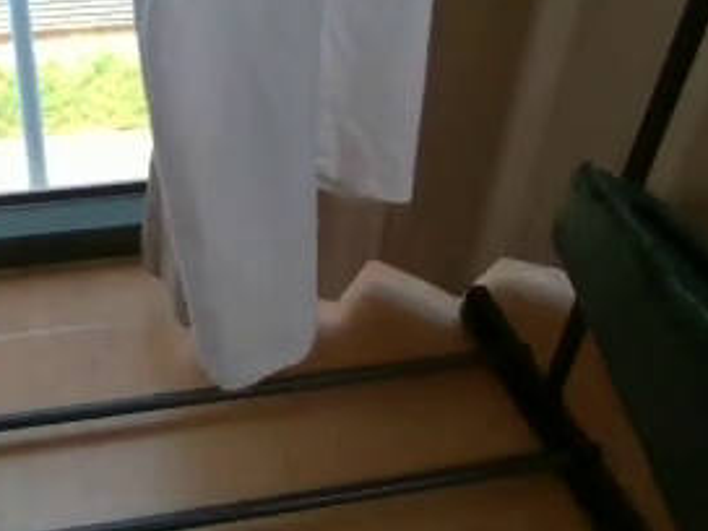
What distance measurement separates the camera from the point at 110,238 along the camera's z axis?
54.84 inches

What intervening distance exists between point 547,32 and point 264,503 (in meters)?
0.637

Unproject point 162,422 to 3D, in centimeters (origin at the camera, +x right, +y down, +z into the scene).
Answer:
(-26.4, 21.9, 116.0)

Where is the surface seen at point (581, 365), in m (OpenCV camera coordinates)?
(0.320, 0.143, 1.308)

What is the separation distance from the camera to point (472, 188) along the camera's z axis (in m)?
1.103

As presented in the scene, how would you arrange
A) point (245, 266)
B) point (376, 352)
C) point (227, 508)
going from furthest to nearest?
point (376, 352) > point (227, 508) > point (245, 266)

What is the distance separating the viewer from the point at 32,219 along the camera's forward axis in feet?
4.493

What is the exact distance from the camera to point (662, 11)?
3.349 ft

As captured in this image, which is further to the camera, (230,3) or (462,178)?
(462,178)

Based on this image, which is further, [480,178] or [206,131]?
[480,178]

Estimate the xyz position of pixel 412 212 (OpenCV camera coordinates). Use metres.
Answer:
(0.073, -0.070, 1.131)

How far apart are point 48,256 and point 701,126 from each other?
0.974m

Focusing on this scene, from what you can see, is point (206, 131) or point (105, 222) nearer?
point (206, 131)

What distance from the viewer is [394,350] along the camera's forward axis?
1.270 meters

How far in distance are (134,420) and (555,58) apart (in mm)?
710

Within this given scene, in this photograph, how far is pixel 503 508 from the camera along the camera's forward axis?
1084mm

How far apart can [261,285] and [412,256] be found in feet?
1.953

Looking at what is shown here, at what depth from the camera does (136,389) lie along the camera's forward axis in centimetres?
120.9

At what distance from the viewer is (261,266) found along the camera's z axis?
1.898ft

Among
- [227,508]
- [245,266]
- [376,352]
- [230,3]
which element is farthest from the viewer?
[376,352]

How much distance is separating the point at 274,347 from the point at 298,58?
8.32 inches

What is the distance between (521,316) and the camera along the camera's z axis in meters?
1.253

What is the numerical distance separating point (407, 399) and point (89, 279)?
0.570m
